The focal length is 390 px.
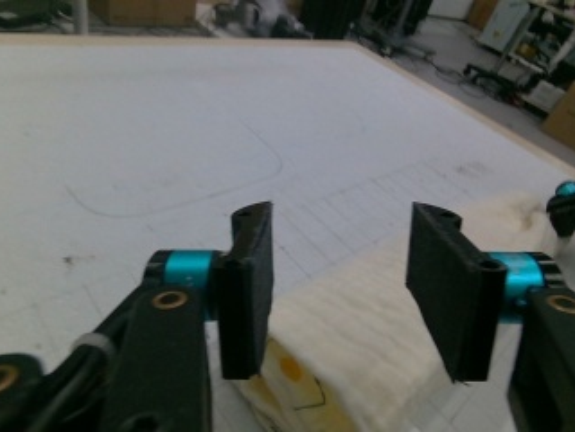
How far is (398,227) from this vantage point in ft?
0.893

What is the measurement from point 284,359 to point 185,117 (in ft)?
0.748

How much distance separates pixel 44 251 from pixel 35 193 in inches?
1.70

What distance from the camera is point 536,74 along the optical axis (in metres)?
3.159

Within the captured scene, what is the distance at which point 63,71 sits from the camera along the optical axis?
0.318 meters

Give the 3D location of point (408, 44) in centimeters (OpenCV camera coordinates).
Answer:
(105.5, -149.0, 333.2)

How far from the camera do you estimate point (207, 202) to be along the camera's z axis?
0.791 ft

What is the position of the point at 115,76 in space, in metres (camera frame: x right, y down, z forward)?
(-0.144, -0.117, 0.334)

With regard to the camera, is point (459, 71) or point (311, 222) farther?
point (459, 71)

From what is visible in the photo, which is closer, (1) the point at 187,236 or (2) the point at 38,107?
(1) the point at 187,236

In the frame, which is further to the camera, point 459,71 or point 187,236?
point 459,71

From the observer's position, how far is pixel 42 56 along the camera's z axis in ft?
1.074

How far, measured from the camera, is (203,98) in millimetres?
345

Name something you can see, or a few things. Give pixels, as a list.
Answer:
- cloth [354,324]

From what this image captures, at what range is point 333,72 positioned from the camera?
48.8 cm

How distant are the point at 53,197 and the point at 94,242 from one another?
41 mm

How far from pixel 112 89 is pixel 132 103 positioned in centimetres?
2.6

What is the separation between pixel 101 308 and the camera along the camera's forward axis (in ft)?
0.564
